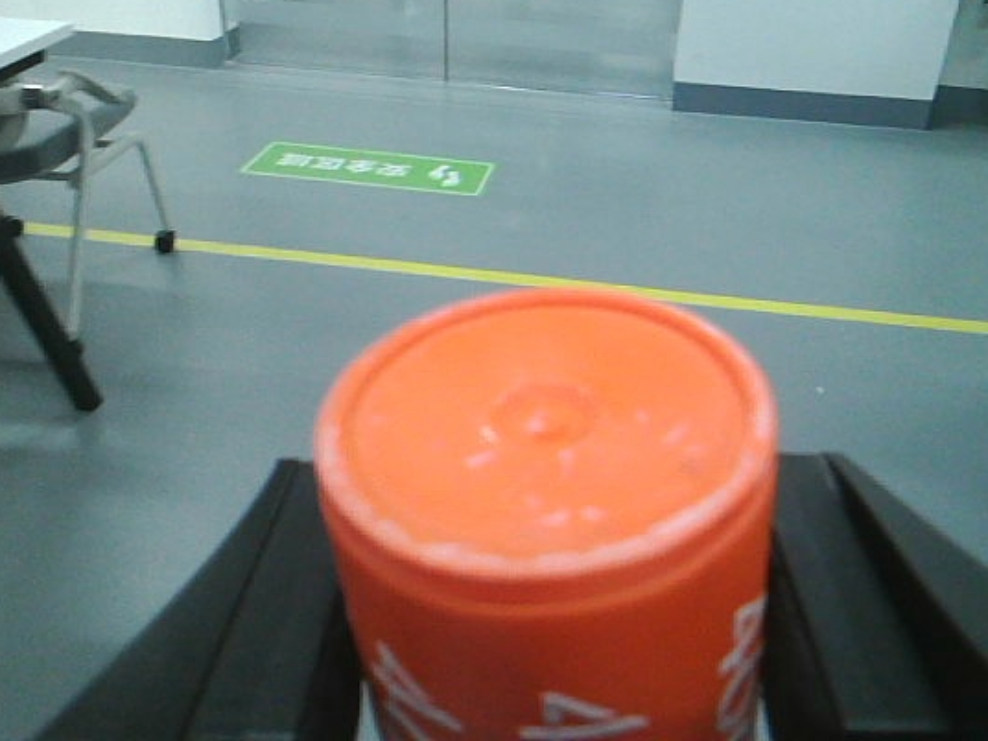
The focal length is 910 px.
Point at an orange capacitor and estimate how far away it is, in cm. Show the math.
Pixel: (546, 448)
Edge pixels: (323, 515), (775, 515)
Span in pixels = 775 - 323 = 452 px
Actual span ≈ 4.3 cm
Depth = focal length × actual span / span in pixels = 910 × 4.3 / 452 = 8.7 cm
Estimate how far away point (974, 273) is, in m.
2.405
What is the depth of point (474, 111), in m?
3.460
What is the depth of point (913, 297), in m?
2.284
